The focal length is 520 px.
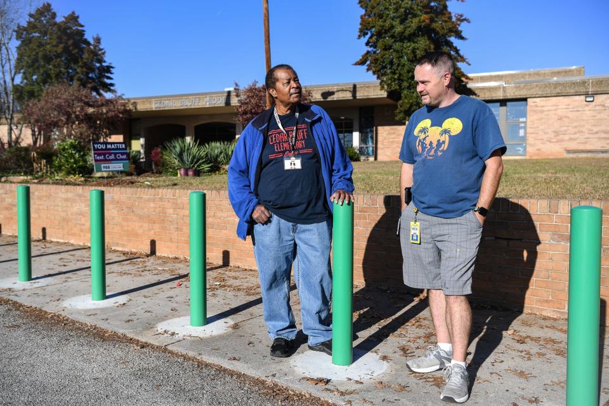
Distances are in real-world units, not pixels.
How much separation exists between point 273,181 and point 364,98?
2188cm

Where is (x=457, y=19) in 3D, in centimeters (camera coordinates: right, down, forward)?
(743, -890, 2539)

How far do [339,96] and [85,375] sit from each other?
22.4m

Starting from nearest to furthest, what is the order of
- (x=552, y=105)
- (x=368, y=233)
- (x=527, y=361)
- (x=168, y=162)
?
(x=527, y=361), (x=368, y=233), (x=168, y=162), (x=552, y=105)

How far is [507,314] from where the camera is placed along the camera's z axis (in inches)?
189

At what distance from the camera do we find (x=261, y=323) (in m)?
4.70

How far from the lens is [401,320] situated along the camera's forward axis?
15.4ft

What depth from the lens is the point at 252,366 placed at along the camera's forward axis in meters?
3.63

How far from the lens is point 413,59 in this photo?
2436cm

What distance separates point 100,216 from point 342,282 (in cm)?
306

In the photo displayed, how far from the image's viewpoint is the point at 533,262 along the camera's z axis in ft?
15.7

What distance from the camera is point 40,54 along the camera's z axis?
146 ft

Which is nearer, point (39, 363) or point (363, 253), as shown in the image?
point (39, 363)

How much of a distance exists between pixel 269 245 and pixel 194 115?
95.0 feet

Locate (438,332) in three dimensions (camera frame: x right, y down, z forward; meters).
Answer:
(0.90, 0.87, 3.55)

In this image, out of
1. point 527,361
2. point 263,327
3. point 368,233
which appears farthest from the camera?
point 368,233

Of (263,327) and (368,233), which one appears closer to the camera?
(263,327)

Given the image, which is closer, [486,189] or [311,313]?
[486,189]

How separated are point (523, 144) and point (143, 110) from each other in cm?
2034

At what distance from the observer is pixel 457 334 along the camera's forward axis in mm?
3170

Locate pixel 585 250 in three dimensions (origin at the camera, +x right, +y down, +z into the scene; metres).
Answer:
(1.40, 0.24, 2.61)

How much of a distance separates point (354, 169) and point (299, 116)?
1227 cm

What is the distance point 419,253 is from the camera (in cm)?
342
